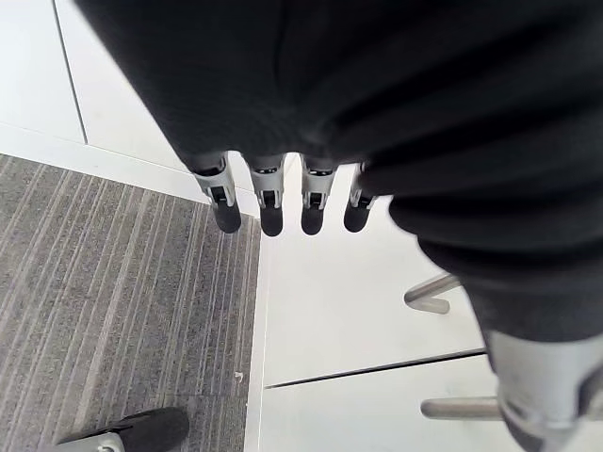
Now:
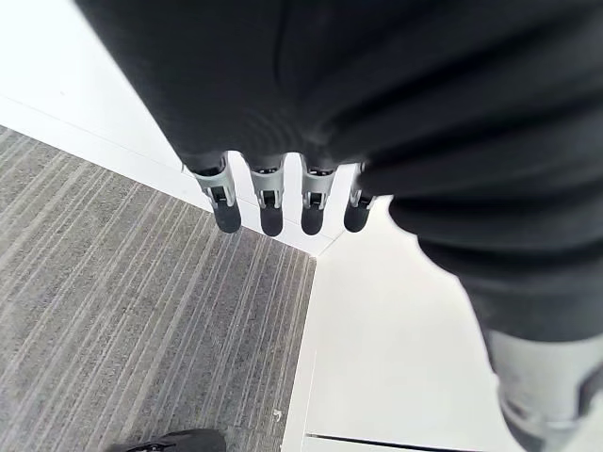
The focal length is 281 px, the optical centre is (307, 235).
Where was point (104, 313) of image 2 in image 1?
[29, 310]
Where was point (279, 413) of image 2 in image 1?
[240, 375]
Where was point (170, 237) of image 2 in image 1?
[90, 219]
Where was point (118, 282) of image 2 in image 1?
[39, 275]
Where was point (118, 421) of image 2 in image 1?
[68, 414]
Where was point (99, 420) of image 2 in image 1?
[47, 417]
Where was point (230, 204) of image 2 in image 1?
on the gripper
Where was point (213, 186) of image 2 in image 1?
on the gripper
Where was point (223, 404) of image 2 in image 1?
[181, 377]
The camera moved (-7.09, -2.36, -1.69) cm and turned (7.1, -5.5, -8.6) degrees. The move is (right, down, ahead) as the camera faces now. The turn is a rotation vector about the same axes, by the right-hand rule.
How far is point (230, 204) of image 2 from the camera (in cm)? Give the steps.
In image 1: it moves with the camera, so can't triangulate
Depth by eye ≈ 14.0 cm
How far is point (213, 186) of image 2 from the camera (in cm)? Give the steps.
In image 1: it moves with the camera, so can't triangulate
Depth by eye ≈ 12.0 cm
